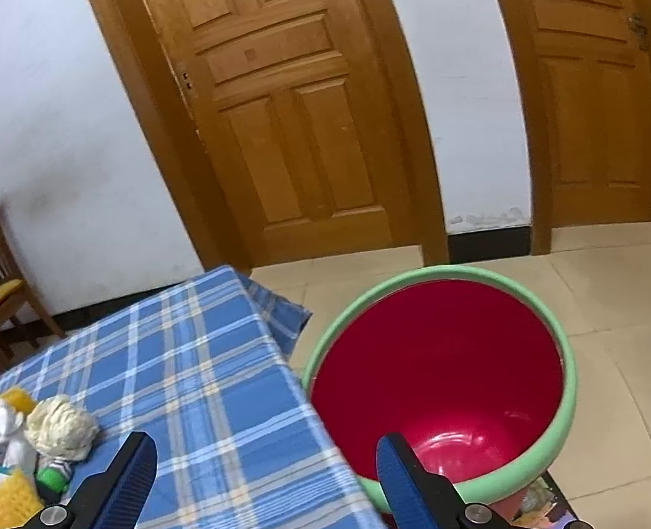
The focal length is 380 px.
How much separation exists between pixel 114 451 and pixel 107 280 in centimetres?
161.9

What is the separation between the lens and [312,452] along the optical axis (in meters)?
0.220

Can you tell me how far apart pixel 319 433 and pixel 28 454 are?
271mm

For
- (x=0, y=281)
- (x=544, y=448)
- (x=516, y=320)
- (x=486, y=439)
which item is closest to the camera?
(x=544, y=448)

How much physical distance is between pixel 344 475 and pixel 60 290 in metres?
2.016

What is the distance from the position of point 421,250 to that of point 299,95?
0.785m

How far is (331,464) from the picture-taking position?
209 mm

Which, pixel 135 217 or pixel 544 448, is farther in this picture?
pixel 135 217

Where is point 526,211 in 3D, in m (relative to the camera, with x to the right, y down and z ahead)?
(0.754, -0.229, 1.288)

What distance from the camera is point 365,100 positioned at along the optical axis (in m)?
1.366

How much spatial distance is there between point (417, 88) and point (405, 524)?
126.0 centimetres

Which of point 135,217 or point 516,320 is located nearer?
point 516,320

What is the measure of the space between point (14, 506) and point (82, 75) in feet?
4.991

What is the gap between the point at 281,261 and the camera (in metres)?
1.742

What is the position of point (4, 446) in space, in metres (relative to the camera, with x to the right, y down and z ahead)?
(-0.310, 0.163, 0.239)

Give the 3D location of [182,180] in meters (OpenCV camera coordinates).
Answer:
(-0.522, -0.334, 1.349)

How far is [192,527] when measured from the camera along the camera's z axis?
0.589 ft

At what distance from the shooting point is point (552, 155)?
134.5 cm

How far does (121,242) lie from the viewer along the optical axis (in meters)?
1.510

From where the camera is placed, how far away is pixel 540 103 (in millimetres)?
1079

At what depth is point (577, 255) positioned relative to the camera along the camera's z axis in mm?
1291

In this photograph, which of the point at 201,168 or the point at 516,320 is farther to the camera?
the point at 201,168

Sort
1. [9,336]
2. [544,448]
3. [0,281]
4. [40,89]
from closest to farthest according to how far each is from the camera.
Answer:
[544,448], [40,89], [0,281], [9,336]
